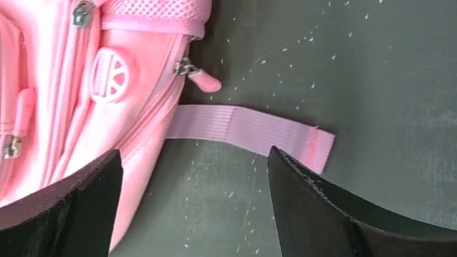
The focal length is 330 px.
Input: How far to the left or right of where the gripper is pointing is the loose strap at (246, 134) in cm? Answer in JSON. Positive means left.
Output: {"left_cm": -3.3}
Input: How much reach is still needed along the approach axis to get level with the loose strap at (246, 134) in cm? Answer in JSON.
Output: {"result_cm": 5.5}
